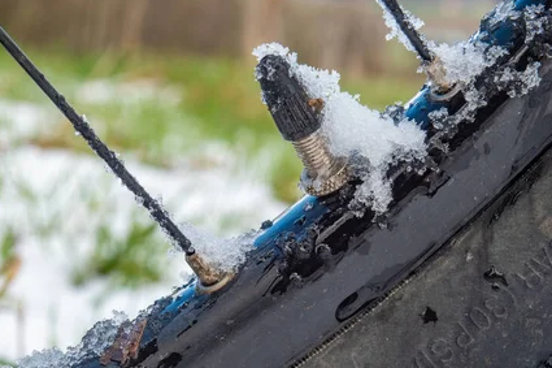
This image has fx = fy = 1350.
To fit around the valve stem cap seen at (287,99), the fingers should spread 0.7 cm.
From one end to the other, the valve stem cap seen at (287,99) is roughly 1.6 cm.
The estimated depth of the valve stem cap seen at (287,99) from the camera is 23.7 cm.
